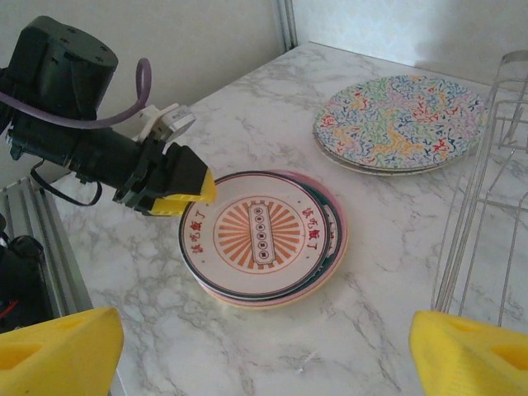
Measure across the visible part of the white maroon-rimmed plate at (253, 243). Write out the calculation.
True span ≈ 17.8 cm
Opposite edges: (202, 283), (305, 190)
Span in pixels = √((305 − 202)² + (283 − 190)²) = 139 px
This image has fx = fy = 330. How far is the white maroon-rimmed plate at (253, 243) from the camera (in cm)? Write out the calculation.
Depth = focal length × true span ÷ span in pixels = 330 × 17.8 ÷ 139 = 42.3 cm
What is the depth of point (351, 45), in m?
0.75
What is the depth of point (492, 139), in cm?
46.2
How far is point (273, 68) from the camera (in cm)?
78.5
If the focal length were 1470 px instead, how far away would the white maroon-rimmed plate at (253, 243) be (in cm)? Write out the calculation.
Depth = focal length × true span ÷ span in pixels = 1470 × 17.8 ÷ 139 = 188.2 cm
